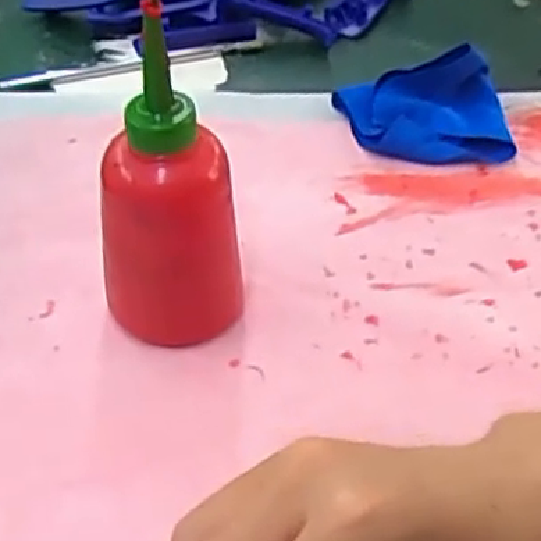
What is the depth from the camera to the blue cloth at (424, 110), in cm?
54.1
